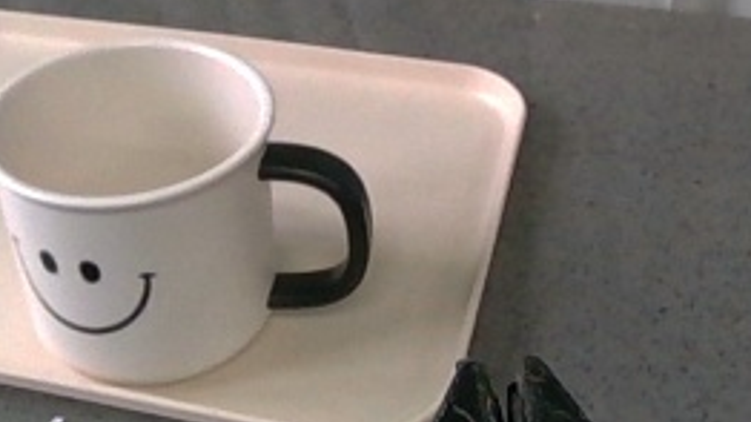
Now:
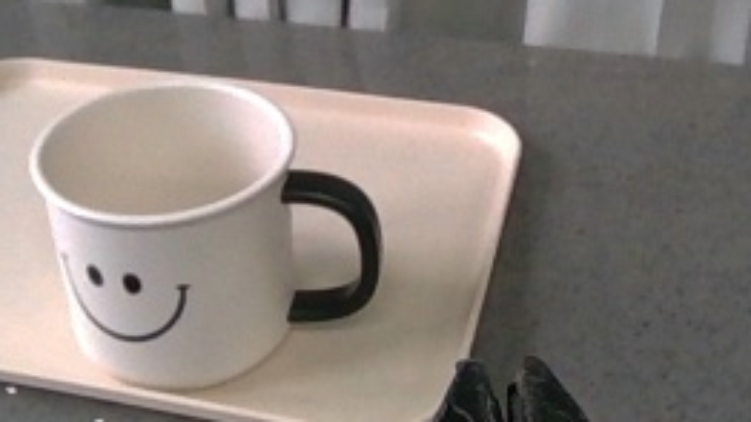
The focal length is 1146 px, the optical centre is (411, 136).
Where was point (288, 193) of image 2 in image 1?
[266, 169]
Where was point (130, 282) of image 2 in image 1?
[88, 270]
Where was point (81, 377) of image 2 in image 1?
[38, 371]
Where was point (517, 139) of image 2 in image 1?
[521, 101]
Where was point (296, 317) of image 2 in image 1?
[277, 303]
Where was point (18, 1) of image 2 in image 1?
out of view
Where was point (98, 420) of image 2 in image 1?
[57, 418]
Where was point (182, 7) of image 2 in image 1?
out of view
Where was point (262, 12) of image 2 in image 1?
out of view
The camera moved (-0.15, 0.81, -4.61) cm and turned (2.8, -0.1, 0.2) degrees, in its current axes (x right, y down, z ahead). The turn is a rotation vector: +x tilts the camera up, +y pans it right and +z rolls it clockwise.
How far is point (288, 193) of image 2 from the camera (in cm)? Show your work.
Same point in image 1: (266, 169)
Lens distortion: small
Without the rotation = (266, 169) rotated by (-2.8, 0.1, -0.2) degrees = (268, 226)
Disparity in y = 226 - 193 = 33 px
Pixels from centre = 226 - 136 = 90 px
Depth = (focal length * move down - pixels from centre * move ahead) / disparity = (1146 * 0.81 - 90 * (-4.61)) / 33 = (928.26 - (-414.9)) / 33 = 1343.16 / 33 = 40.7 cm
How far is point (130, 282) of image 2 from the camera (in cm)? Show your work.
Same point in image 1: (88, 270)
Lens distortion: small
Without the rotation = (88, 270) rotated by (-2.8, 0.1, -0.2) degrees = (88, 328)
Disparity in y = 328 - 282 = 46 px
Pixels from centre = 328 - 136 = 192 px
Depth = (focal length * move down - pixels from centre * move ahead) / disparity = (1146 * 0.81 - 192 * (-4.61)) / 46 = (928.26 - (-885.12)) / 46 = 1813.38 / 46 = 39.4 cm
